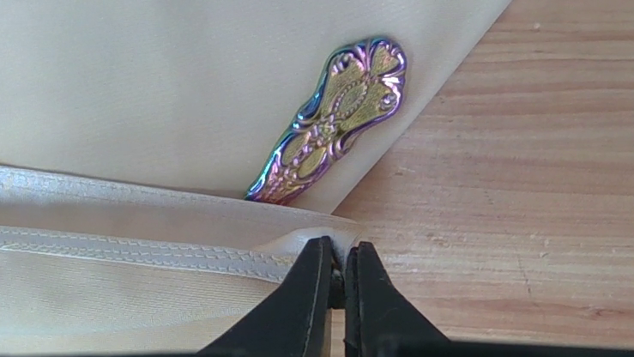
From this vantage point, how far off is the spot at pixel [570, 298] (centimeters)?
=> approximately 19.9 cm
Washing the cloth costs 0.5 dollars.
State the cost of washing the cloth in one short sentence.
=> Washing the cloth costs 0.5 dollars.
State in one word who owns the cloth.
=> Unknown
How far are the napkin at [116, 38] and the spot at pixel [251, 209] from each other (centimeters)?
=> approximately 6.8 cm
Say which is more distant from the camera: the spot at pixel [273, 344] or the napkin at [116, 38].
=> the napkin at [116, 38]
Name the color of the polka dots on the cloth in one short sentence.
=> The cloth has no polka dots; it is plain cream or beige with a stitched hem.
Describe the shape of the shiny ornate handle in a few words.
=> Long, flaring to a rounded end
